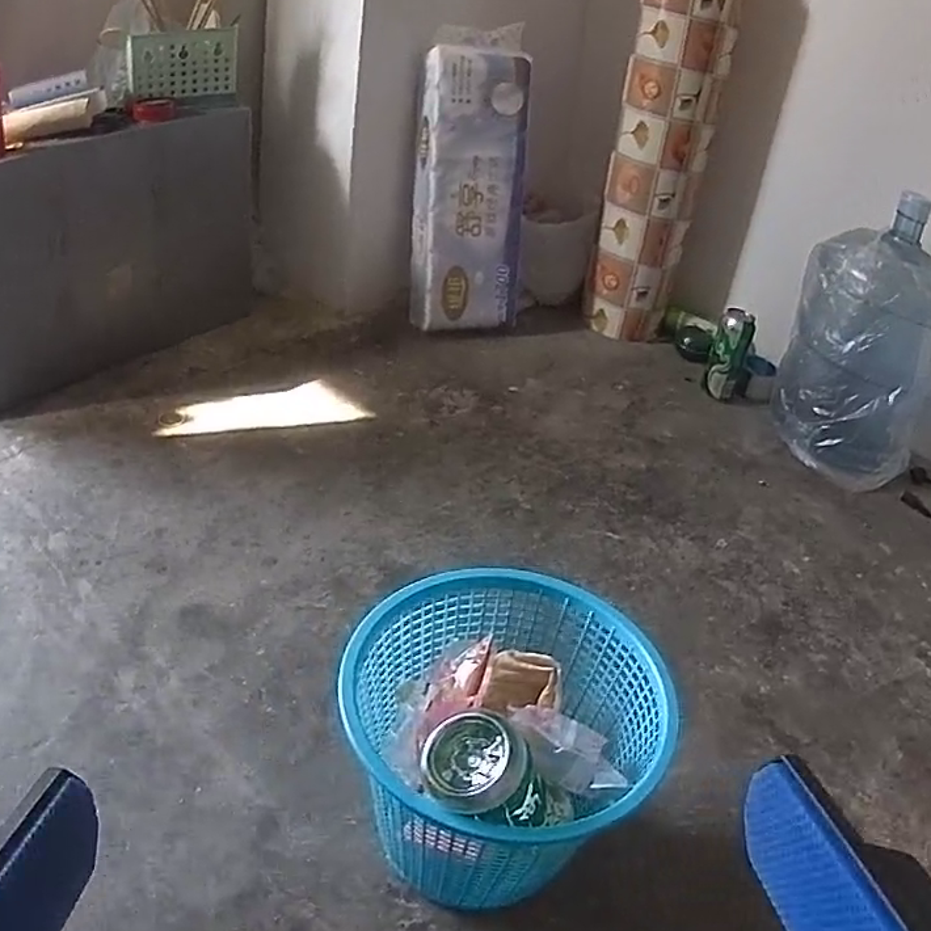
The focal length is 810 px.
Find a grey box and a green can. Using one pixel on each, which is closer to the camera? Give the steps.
Grey box: at (84, 262), depth ≈ 111.0 cm
Green can: at (474, 761), depth ≈ 49.2 cm
Comparison: 49.2 < 111.0
Closer to the camera: green can
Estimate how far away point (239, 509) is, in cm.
101.6
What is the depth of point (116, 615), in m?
0.861
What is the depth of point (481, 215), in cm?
130.8
